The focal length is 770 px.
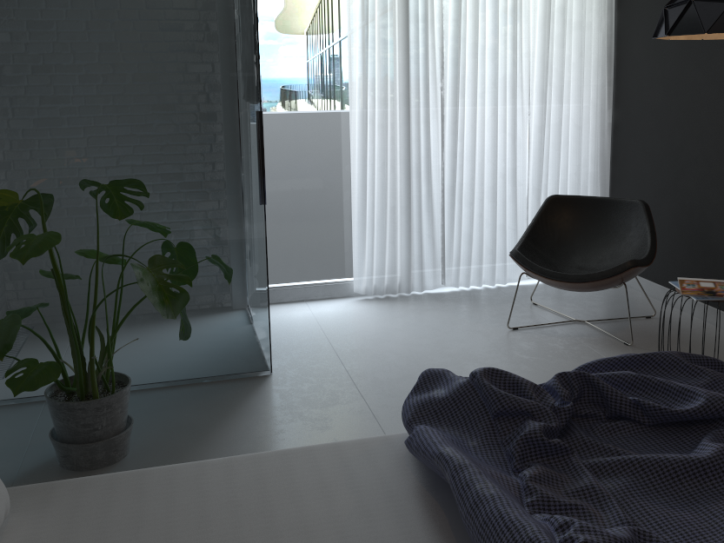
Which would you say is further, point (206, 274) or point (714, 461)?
point (206, 274)

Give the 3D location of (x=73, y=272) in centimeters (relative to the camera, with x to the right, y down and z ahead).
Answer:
(-128, 0, 347)

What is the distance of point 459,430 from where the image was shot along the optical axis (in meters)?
1.92

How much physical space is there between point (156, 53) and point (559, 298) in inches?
115

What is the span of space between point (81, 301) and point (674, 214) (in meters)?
3.37

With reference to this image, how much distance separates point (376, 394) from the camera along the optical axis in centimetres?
353

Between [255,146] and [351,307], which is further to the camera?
[351,307]

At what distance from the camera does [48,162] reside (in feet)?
11.0

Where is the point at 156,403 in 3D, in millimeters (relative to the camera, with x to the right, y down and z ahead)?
(-909, 583, 3505)

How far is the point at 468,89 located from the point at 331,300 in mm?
1633

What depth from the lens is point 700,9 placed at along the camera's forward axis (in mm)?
2988

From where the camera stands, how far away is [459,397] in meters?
1.98

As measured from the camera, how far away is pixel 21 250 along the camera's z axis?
246 centimetres

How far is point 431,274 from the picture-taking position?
16.7ft

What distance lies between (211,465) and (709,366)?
1388mm

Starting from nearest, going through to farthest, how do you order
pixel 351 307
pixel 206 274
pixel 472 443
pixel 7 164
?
pixel 472 443
pixel 7 164
pixel 206 274
pixel 351 307

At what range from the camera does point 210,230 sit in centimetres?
357

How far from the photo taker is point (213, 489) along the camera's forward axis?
1.91 meters

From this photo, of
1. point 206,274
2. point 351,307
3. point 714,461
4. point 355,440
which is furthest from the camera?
point 351,307

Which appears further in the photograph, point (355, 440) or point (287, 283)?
point (287, 283)

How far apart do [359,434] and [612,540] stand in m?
1.82

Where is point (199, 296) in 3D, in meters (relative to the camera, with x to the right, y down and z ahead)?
(-0.76, 0.11, 3.63)

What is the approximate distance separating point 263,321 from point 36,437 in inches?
42.4
